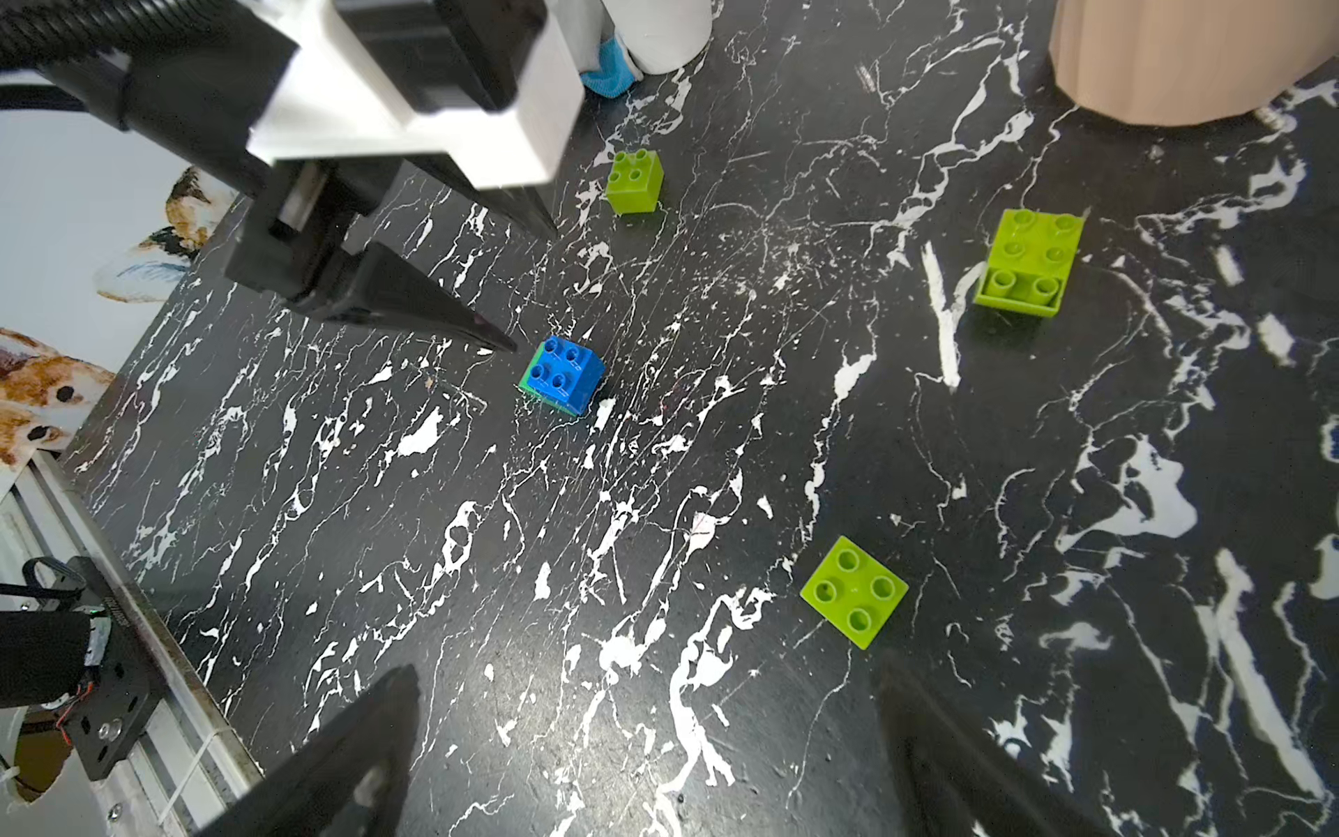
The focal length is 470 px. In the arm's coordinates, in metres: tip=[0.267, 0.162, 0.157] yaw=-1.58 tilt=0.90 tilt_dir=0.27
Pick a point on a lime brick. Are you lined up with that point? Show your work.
Lime brick: pixel (637, 181)
Going straight down, the gripper lands at: (755, 657)
Gap right in the image ≈ -0.055 m
Gap up in the image ≈ 0.273 m
Image right, in the arm's axes = (cos(yaw), sin(yaw)) = (cos(-1.58), sin(-1.58)) = (-0.009, -1.000)
Image up, in the arm's axes = (-sin(yaw), cos(yaw)) = (1.000, -0.009)
Move = gap right × image right + gap up × image up = -0.055 × (-0.009, -1.000) + 0.273 × (1.000, -0.009) = (0.273, 0.053) m
Goal = tip + move = (0.267, 0.162) + (0.273, 0.053) = (0.540, 0.215) m
Length of the move = √(0.273² + 0.053²) = 0.278 m
Lined up (within 0.02 m)? 0.278 ≥ 0.02, so no
